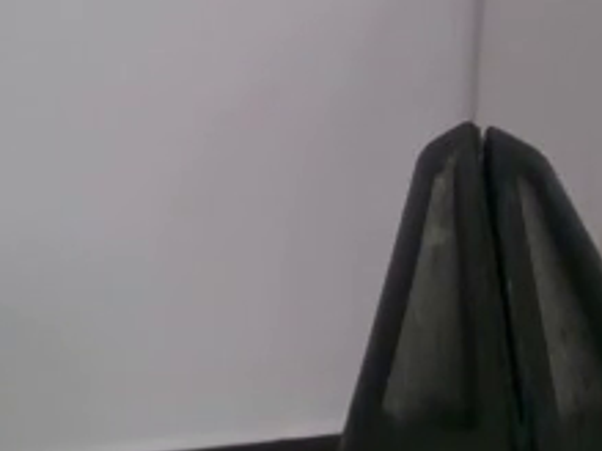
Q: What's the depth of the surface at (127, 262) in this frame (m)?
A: The depth is 0.644 m.
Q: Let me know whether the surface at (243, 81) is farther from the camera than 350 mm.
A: yes
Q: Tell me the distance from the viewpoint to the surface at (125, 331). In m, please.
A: Its depth is about 0.699 m.
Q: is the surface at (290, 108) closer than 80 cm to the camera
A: yes
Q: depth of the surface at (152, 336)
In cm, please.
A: Roughly 70.6 cm.
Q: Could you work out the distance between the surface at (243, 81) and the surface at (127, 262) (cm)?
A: 17.6 cm
